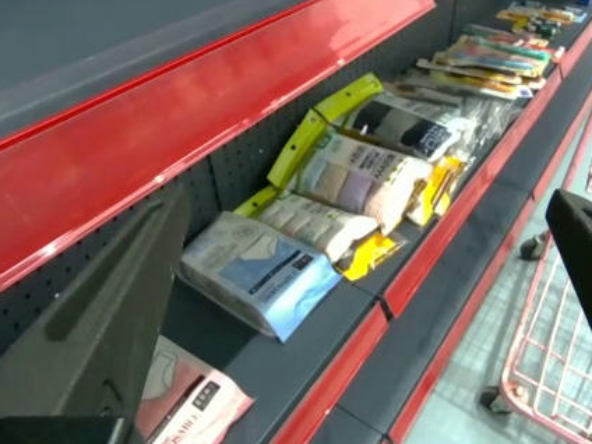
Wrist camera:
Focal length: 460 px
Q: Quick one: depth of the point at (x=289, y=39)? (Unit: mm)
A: approx. 216 millimeters
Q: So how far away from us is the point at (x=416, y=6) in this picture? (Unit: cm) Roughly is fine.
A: approx. 30 centimeters
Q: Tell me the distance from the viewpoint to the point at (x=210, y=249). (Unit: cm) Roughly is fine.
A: approx. 61 centimeters
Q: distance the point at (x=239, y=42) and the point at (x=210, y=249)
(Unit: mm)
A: approx. 436 millimeters
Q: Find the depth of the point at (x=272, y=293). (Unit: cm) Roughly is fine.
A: approx. 53 centimeters
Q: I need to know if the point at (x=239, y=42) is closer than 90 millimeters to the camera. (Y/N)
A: N
